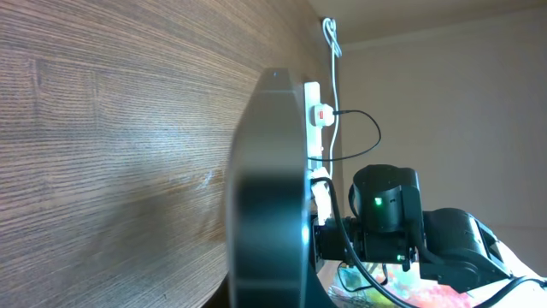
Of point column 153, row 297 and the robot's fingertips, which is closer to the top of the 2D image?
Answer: The robot's fingertips
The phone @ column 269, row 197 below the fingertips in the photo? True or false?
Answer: False
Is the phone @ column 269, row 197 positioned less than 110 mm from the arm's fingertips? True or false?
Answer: True
